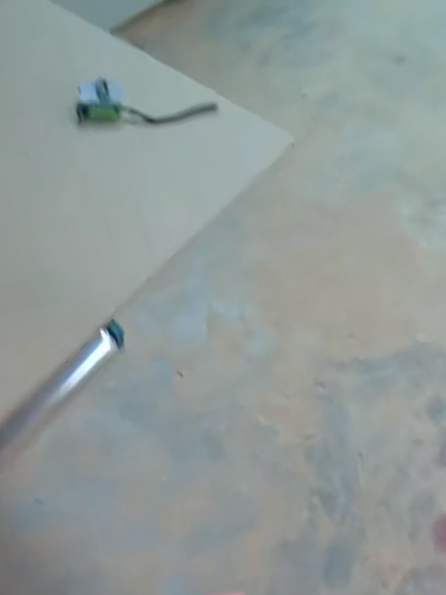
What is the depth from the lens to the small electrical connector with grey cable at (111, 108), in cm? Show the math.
Edge pixels: (76, 102), (217, 103)
Physical size parallel to the image plane ≈ 20.2 cm
Apparent size = sqrt((217 - 76)^2 + (103 - 102)^2) = 141 px
Focal length ≈ 560 px
Distance from the camera = focal length * physical size / apparent size = 560 * 20.2 / 141 = 80.2 cm
